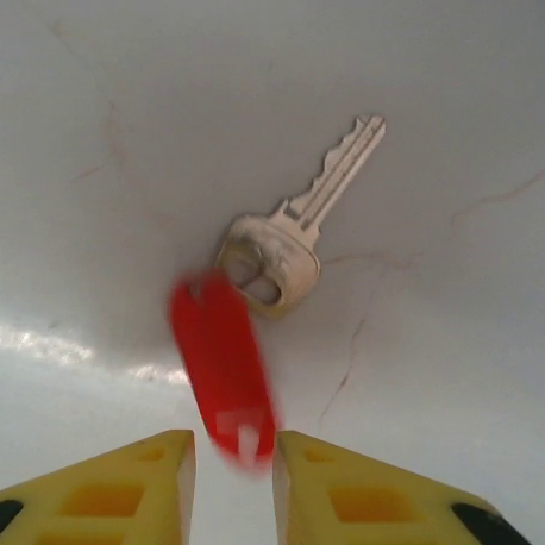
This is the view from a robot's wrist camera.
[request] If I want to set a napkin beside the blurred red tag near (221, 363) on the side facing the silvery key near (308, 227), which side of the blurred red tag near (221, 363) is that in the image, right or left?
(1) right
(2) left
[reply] 1
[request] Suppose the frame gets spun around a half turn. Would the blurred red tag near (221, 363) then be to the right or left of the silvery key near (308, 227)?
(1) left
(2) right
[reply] 2
